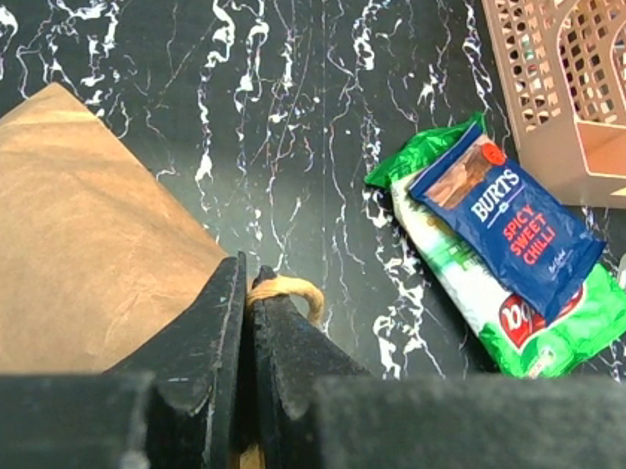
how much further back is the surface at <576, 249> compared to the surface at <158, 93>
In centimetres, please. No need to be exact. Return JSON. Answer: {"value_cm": 9}
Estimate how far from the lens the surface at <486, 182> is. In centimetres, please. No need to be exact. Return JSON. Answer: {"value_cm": 64}
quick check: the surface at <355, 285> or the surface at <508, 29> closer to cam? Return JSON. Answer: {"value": "surface at <355, 285>"}
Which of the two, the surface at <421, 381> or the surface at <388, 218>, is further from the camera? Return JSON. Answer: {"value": "surface at <388, 218>"}
